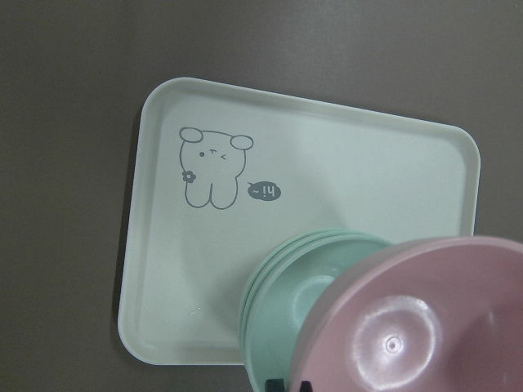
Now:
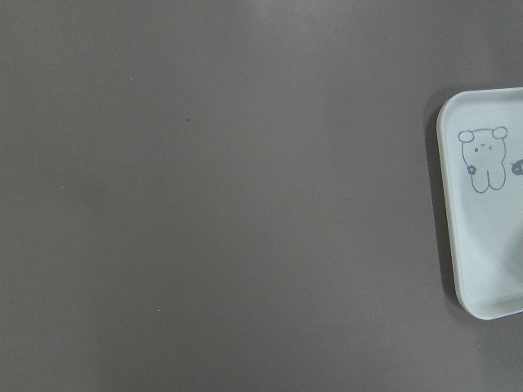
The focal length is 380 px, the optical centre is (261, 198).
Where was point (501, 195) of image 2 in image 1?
[224, 217]
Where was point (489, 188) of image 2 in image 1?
[209, 204]
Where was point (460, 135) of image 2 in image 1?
[182, 132]
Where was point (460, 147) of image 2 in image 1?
[179, 145]
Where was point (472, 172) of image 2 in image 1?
[189, 180]
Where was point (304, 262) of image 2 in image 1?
out of view
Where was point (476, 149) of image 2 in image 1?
[201, 154]
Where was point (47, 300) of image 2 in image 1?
out of view
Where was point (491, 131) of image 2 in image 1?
[230, 137]
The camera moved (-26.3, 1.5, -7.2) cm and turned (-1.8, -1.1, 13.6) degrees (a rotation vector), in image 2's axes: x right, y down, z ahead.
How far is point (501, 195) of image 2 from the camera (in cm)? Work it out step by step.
Match in image 1: (224, 217)
Lens distortion: small
With the camera's turn undone = (224, 217) rotated by (1.8, 1.1, -13.6) degrees = (235, 212)
Disparity in x = 235 - 501 = -266 px
Pixels from centre = 235 - 261 = -26 px
Depth = (focal length * move right - pixels from centre * move ahead) / disparity = (380 * (-26.3) - (-26) * (-7.2)) / (-266) = (-9994 - 187.2) / (-266) = -10181.2 / (-266) = 38.3 cm
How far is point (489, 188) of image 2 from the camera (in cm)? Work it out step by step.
Match in image 1: (209, 204)
Lens distortion: small
With the camera's turn undone = (209, 204) rotated by (1.8, 1.1, -13.6) degrees = (218, 203)
Disparity in x = 218 - 489 = -271 px
Pixels from centre = 218 - 261 = -43 px
Depth = (focal length * move right - pixels from centre * move ahead) / disparity = (380 * (-26.3) - (-43) * (-7.2)) / (-271) = (-9994 - 309.6) / (-271) = -10303.6 / (-271) = 38.0 cm
